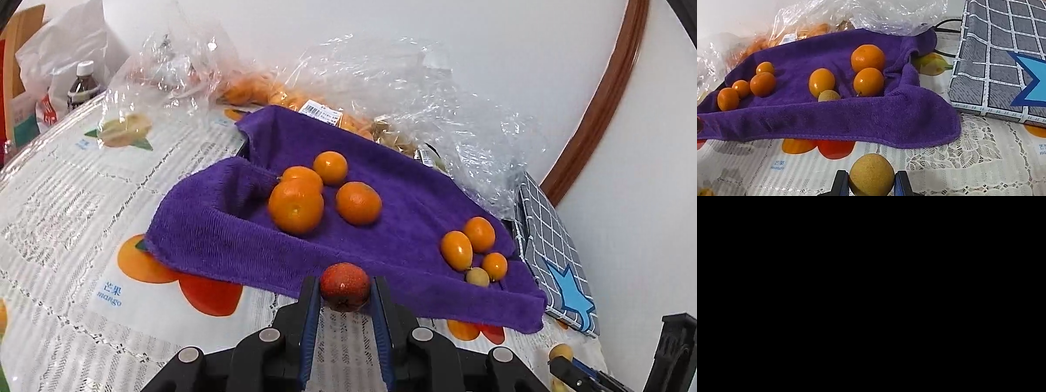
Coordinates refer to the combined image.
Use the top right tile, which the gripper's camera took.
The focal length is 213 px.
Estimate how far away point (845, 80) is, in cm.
26.9
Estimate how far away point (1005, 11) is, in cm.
25.3
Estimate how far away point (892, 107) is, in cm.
16.8
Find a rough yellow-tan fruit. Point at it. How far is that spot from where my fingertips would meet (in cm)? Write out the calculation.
Where the fingertips would meet: at (873, 181), depth ≈ 12.9 cm
Rough yellow-tan fruit: at (872, 177), depth ≈ 11.0 cm
Ahead = object depth - fingertip depth = 11.0 - 12.9 = -1.9 cm
Right of the fingertips ≈ -0.1 cm
Down from the fingertips ≈ -0.8 cm
Total distance = √(ahead² + right² + down²) = √((-1.9)² + (-0.1)² + (-0.8)²) = 2.1 cm
